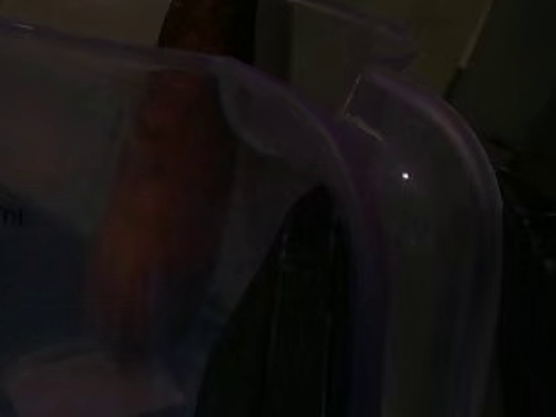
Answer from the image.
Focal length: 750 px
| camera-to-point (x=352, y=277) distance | 82 mm |
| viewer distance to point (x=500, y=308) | 90 mm |
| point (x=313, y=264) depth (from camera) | 82 mm |
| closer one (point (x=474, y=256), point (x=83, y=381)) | point (x=474, y=256) |
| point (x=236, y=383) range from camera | 74 mm |
